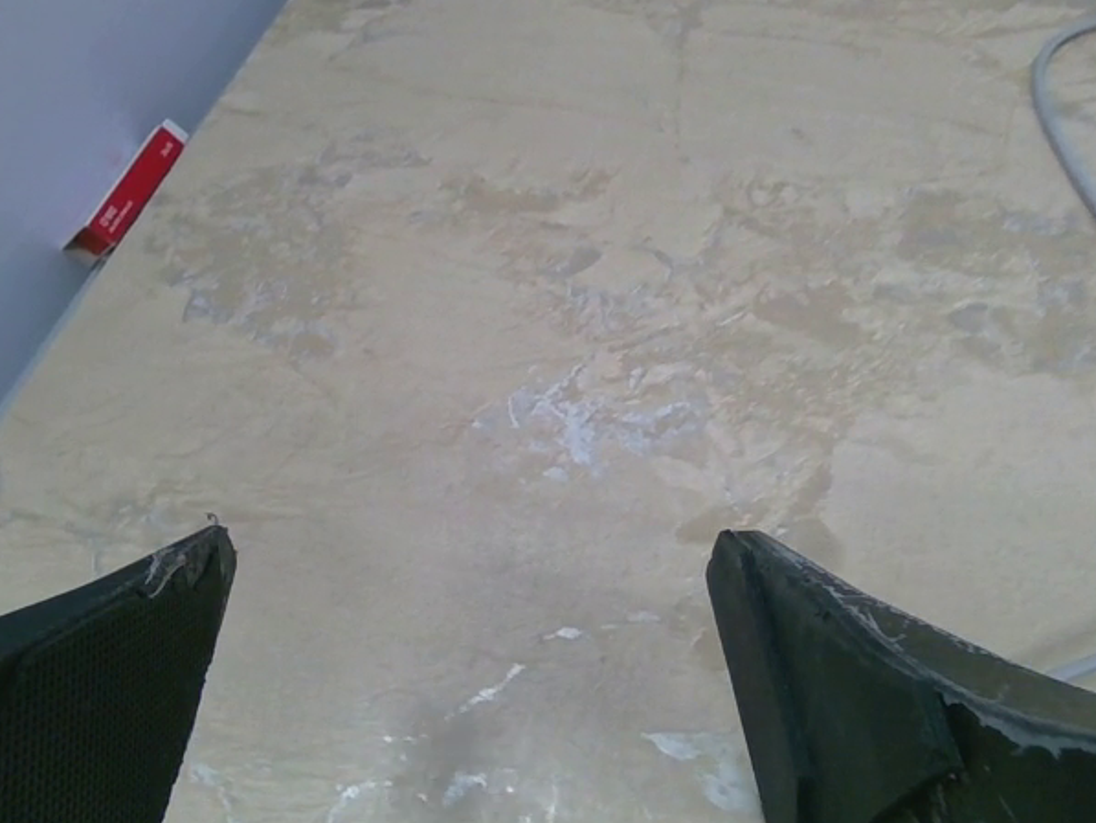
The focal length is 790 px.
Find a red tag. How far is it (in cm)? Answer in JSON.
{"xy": [129, 191], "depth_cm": 36.4}
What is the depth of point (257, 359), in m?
0.302
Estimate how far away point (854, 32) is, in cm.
36.1
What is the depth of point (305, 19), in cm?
42.2
